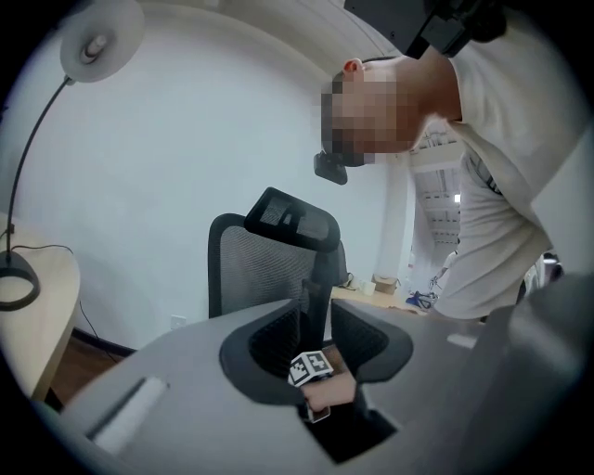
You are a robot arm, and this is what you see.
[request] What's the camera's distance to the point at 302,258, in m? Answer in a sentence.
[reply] The estimated depth of the point at 302,258 from the camera is 0.575 metres.
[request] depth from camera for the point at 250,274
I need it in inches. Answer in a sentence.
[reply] The estimated depth of the point at 250,274 from the camera is 18.8 inches.
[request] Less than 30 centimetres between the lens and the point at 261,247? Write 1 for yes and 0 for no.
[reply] 0
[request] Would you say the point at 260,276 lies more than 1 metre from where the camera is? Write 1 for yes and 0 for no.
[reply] 0
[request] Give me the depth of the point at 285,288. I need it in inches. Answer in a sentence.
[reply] The point at 285,288 lies at roughly 21.3 inches from the camera.
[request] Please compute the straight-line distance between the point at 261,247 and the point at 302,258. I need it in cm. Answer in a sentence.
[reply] Between the point at 261,247 and the point at 302,258, the distance is 17.6 centimetres.
